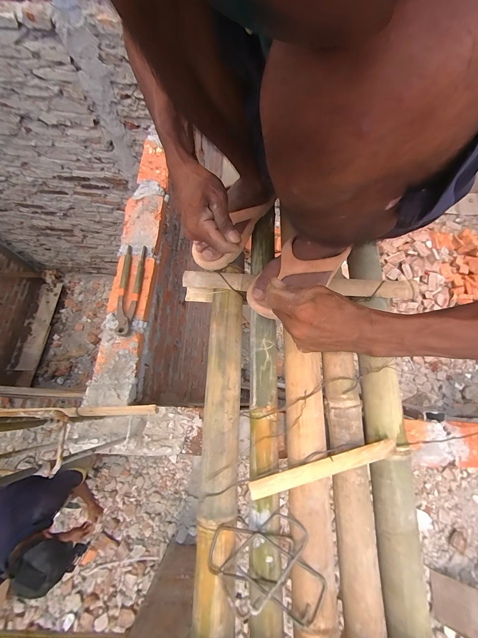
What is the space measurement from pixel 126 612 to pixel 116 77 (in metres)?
3.215

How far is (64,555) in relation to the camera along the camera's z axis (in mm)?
1016

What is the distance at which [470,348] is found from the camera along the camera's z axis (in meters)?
0.253

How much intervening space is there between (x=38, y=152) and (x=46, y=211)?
47.9cm

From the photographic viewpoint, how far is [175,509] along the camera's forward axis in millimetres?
2001

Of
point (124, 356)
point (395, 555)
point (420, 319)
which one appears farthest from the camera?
point (124, 356)

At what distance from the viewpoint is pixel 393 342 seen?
0.281 meters

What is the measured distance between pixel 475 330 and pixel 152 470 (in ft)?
7.767

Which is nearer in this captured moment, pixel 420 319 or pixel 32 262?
pixel 420 319

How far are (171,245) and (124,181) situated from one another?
42.38 inches

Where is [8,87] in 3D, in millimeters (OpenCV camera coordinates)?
(-1010, -1014, 1123)

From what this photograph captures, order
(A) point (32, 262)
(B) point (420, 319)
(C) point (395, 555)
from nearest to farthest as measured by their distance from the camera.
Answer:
(B) point (420, 319), (C) point (395, 555), (A) point (32, 262)

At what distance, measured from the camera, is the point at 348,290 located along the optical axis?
492 millimetres

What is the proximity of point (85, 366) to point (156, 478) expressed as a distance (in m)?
1.174

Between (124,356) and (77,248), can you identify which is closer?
(124,356)

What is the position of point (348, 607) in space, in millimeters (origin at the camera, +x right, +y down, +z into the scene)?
(158, 418, 372)

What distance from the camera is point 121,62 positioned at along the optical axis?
1.020m

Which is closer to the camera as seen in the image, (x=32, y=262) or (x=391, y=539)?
(x=391, y=539)

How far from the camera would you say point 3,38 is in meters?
0.967

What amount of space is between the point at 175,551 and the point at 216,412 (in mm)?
2019

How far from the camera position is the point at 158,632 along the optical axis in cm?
118.9

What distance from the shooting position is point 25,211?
1.774m

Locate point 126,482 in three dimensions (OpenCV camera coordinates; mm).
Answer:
(-899, 1313, 2054)
